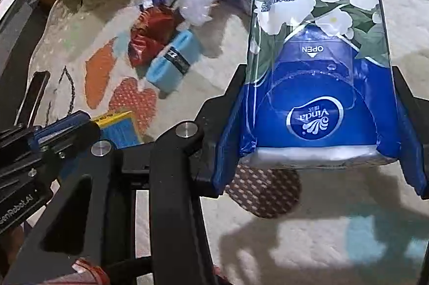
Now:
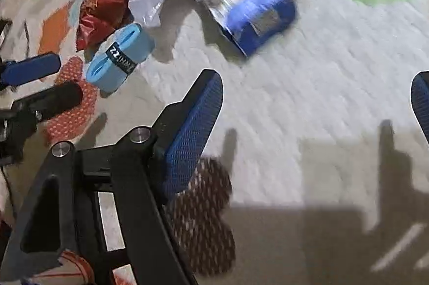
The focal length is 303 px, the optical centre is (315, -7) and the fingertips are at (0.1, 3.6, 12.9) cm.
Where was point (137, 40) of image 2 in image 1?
[190, 43]
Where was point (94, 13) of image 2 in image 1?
[145, 33]
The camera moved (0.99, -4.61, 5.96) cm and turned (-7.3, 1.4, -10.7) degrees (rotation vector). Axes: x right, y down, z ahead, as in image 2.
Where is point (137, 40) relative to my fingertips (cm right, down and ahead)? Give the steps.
Match in image 1: (190, 43)
Lens distortion: too large to triangulate
Depth by eye ≈ 19.6 cm
Right of the camera ≈ -13.3 cm
Down from the camera ≈ 3.5 cm
Offset = (right, down, depth) − fingertips = (-13.3, 3.5, 19.6) − (0.1, 3.6, 12.9) = (-13.4, -0.1, 6.7) cm
If I closed now, would that point be between the fingertips? no
